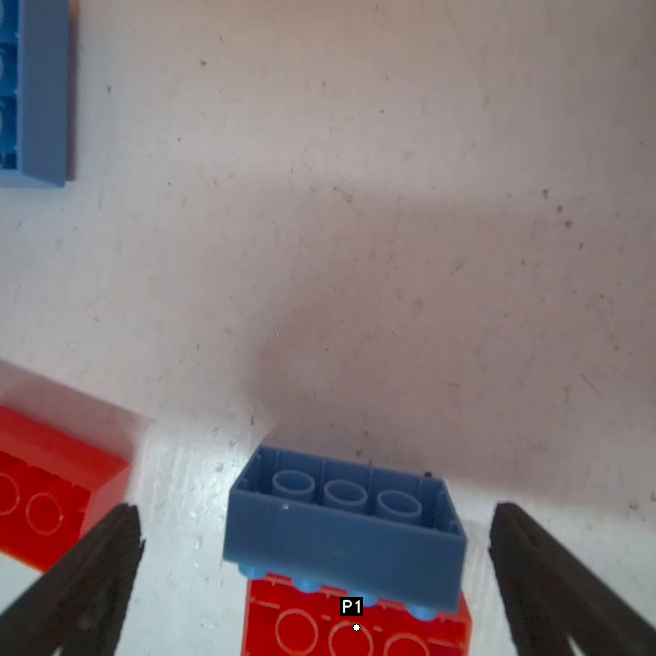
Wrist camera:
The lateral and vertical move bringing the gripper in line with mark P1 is 1.5 centimeters to the right and 5.0 centimeters down.
